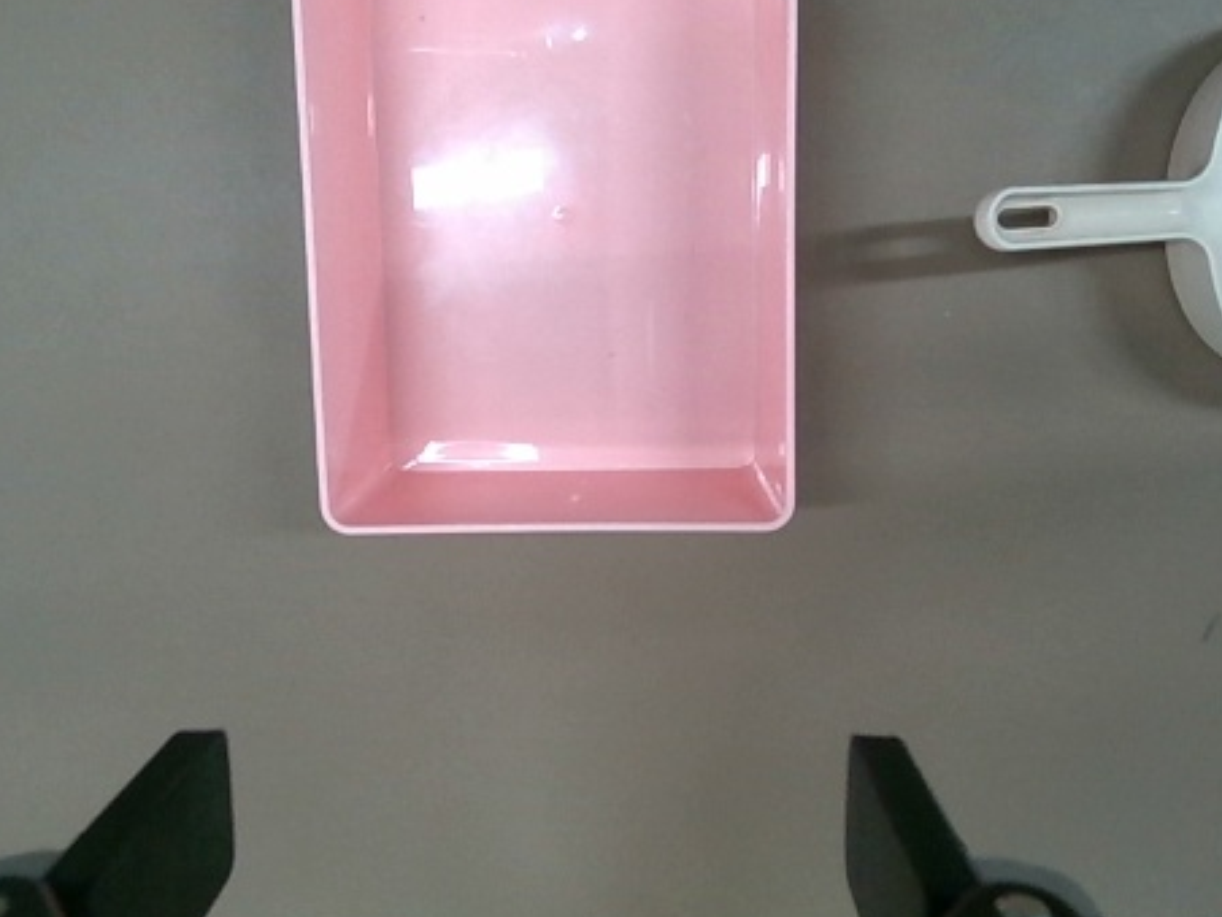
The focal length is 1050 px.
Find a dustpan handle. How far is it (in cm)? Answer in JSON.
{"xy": [1117, 212], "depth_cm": 55.2}
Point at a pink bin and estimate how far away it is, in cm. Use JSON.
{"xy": [547, 52], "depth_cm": 59.2}
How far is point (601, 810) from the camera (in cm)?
65.3
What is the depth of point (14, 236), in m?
0.62
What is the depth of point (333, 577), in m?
0.64
